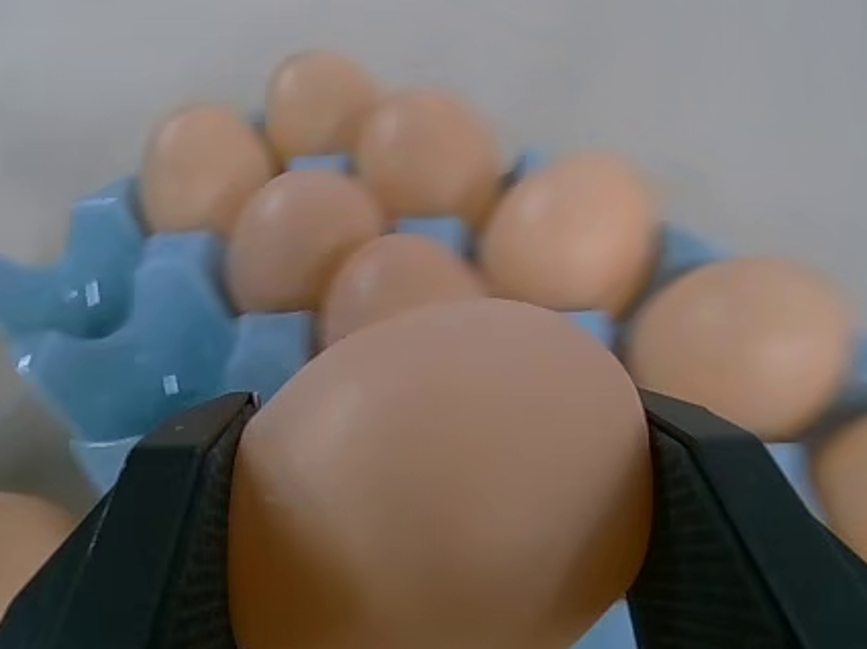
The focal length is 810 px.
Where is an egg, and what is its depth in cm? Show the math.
Pixel: (439, 513)
Endpoints: (231, 506), (649, 506)
Span in the image = 649 - 231 = 418 px
True span ≈ 4.3 cm
Distance from the camera = focal length * true span / span in the image = 810 * 4.3 / 418 = 8.3 cm
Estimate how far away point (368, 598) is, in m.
0.077
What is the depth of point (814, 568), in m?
0.063
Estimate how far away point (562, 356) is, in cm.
8.7
